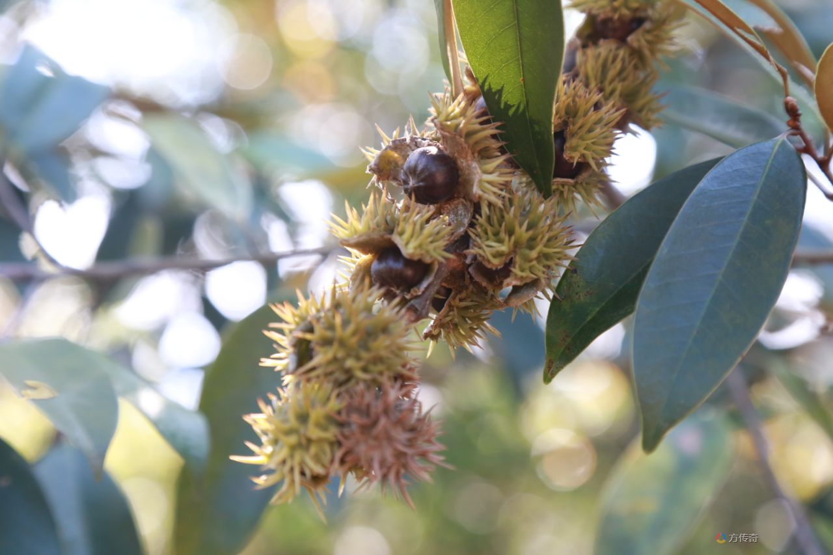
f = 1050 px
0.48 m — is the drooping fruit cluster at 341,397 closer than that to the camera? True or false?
true
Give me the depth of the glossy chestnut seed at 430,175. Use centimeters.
That's 24.4 cm.
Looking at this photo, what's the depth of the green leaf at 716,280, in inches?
I'd estimate 9.3 in.
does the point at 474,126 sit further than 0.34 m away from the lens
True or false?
false
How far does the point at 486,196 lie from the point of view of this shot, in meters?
I'd say 0.241 m.
